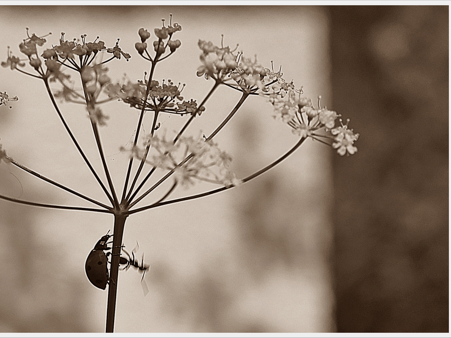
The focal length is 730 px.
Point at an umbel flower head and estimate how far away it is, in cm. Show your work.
Location: (195, 163)
Endpoints: (121, 148), (238, 181)
Apparent size = √((238 − 121)² + (181 − 148)²) = 122 px
Actual size ≈ 1.6 cm
Distance from the camera = focal length × actual size ÷ apparent size = 730 × 1.6 ÷ 122 = 9.6 cm
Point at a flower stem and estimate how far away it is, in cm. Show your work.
Location: (224, 187)
Endpoints: (129, 213), (306, 138)
Apparent size = √((306 − 129)² + (213 − 138)²) = 192 px
Actual size ≈ 2.8 cm
Distance from the camera = focal length × actual size ÷ apparent size = 730 × 2.8 ÷ 192 = 10.6 cm
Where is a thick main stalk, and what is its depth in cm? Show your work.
Location: (115, 268)
Endpoints: (109, 331), (120, 215)
Apparent size = √((120 − 109)² + (331 − 215)²) = 117 px
Actual size ≈ 1.8 cm
Distance from the camera = focal length × actual size ÷ apparent size = 730 × 1.8 ÷ 117 = 11.2 cm
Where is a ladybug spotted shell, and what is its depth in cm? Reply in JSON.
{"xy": [97, 268], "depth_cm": 11.3}
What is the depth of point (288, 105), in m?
0.105
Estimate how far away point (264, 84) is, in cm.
11.0
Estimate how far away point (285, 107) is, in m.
0.105
